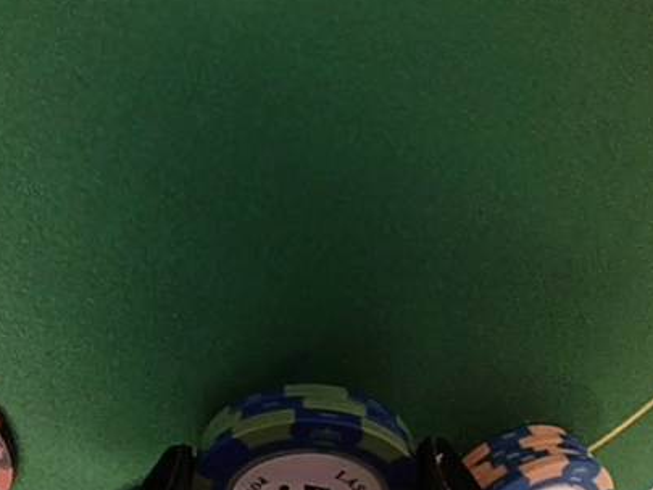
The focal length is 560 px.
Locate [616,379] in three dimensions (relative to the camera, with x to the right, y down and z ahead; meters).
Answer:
(0.068, 0.033, 0.117)

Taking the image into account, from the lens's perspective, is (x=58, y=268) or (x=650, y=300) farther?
(x=650, y=300)

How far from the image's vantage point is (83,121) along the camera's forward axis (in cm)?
8.2

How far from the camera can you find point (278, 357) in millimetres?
100

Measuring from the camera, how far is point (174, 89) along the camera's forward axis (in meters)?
0.083

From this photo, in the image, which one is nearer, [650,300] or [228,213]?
[228,213]

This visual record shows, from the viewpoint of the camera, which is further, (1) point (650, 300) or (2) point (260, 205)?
(1) point (650, 300)

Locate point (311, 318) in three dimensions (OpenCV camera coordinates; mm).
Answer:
(-3, 13, 99)

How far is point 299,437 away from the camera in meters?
0.082

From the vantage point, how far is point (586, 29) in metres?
0.090

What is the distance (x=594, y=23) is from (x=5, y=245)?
0.114 metres

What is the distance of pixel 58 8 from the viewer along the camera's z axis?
7.5 cm

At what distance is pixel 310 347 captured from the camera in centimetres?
10.1

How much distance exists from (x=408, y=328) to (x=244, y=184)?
0.040 m

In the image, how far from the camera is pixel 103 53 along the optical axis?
0.259ft

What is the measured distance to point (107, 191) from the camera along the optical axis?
3.38 inches

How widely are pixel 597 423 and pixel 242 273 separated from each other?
0.093 meters

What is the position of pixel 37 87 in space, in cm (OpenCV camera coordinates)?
(-4.7, -2.5, 7.9)

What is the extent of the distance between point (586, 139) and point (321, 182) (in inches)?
2.01

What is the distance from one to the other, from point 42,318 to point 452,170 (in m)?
0.077
